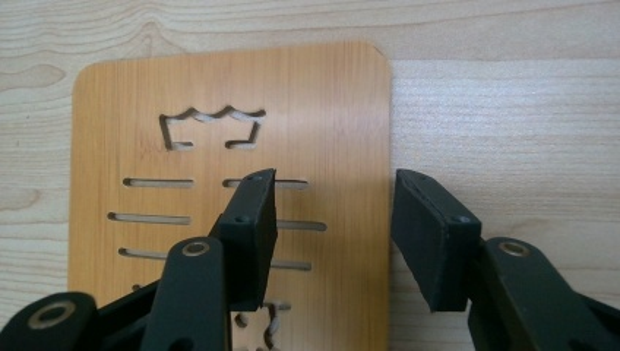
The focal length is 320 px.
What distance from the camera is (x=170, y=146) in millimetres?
136

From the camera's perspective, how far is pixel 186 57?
133mm

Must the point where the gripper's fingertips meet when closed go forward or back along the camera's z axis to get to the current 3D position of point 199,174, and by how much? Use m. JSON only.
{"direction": "forward", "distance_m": 0.018}

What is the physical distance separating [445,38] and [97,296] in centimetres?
17.8

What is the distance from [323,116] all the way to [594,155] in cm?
8.9

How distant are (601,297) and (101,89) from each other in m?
0.207

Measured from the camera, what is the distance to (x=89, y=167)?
0.473 ft

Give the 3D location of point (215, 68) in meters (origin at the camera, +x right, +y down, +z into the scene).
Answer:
(-0.038, -0.044, 0.130)

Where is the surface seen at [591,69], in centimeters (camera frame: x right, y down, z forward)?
(9.1, -3.4, 10.1)

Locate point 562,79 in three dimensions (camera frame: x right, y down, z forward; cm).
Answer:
(8.3, -3.1, 10.3)

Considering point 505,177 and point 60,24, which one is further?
point 60,24

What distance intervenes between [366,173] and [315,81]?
4.0 cm

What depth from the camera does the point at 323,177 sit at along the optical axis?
0.119 metres

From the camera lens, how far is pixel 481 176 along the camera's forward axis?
108mm

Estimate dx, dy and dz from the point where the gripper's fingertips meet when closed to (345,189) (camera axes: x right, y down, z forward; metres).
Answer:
(0.005, -0.001, 0.005)

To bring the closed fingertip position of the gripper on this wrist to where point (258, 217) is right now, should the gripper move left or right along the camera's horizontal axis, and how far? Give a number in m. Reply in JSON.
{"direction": "left", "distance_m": 0.021}

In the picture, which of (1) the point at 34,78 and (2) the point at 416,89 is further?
(1) the point at 34,78

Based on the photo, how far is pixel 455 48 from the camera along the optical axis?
111mm

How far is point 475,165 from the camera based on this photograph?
109 millimetres

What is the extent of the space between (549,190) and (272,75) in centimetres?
10.5

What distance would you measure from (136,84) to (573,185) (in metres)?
0.171

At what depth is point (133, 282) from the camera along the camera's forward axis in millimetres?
137

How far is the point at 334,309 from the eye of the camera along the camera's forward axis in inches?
4.58

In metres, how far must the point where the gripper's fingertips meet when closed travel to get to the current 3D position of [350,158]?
0.015

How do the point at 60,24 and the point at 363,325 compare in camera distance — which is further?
the point at 60,24
